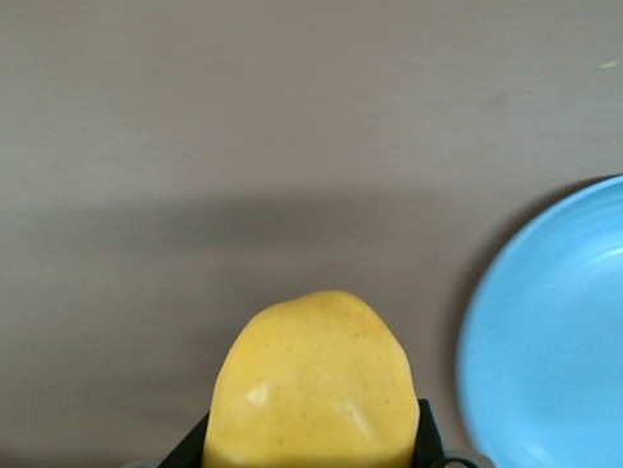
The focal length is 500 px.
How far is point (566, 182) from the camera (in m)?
0.254
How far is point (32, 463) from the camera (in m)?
0.311
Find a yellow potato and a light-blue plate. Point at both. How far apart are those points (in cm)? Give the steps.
Yellow potato: pixel (312, 431), depth ≈ 12.7 cm
Light-blue plate: pixel (610, 353), depth ≈ 25.7 cm
Gap in the image plane ≈ 14.5 cm
Depth gap = 25.7 - 12.7 = 13.0 cm
Straight-line distance = √(gap in the image plane² + depth gap²) = √(14.5² + 13.0²) = 19.5 cm
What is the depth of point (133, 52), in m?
0.271
